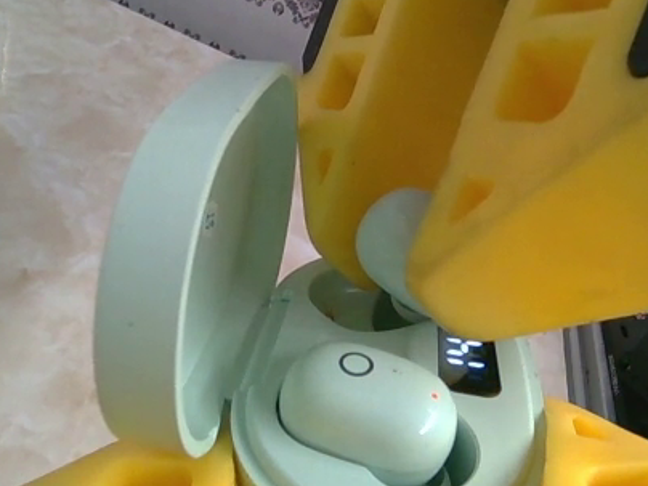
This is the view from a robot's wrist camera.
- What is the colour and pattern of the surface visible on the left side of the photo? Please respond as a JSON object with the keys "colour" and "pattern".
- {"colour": "pale beige-pink", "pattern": "marbled"}
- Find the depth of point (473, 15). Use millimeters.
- ~102 millimetres.
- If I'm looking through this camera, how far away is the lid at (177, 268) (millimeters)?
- ~60 millimetres.
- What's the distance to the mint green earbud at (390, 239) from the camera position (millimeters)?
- ~87 millimetres.
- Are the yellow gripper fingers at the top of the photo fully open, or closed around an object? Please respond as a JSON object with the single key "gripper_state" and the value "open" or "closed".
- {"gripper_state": "closed"}
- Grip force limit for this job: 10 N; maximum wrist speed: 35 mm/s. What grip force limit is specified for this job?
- 10 N
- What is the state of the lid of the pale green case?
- Open
